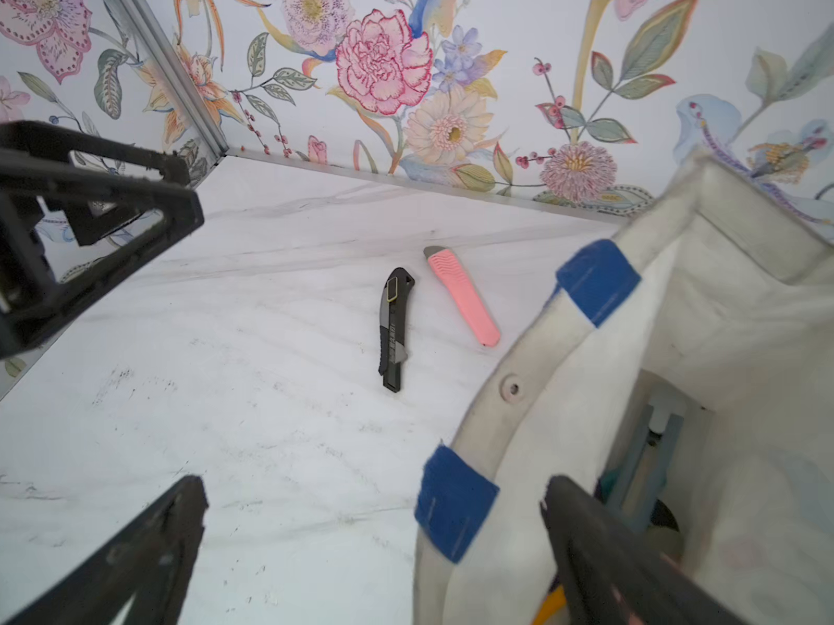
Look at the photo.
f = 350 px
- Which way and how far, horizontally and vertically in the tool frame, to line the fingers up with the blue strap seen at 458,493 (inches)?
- In the gripper's own frame, pointing the fingers straight at the blue strap seen at 458,493 calls for a shift of 1.5 in to the right and 2.4 in down.
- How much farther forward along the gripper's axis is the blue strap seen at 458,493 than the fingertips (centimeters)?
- The approach-axis offset between the TCP and the blue strap seen at 458,493 is 4.6 cm.
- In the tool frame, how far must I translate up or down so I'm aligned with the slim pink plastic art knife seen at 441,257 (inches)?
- The up/down offset of the slim pink plastic art knife seen at 441,257 from the tool axis, in the gripper's own frame, is 3.0 in down.
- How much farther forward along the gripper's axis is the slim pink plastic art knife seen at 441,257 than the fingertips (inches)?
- Along the tool axis, the slim pink plastic art knife seen at 441,257 sits beyond the tool tip by 15.4 in.
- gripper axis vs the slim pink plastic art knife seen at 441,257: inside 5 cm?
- No.
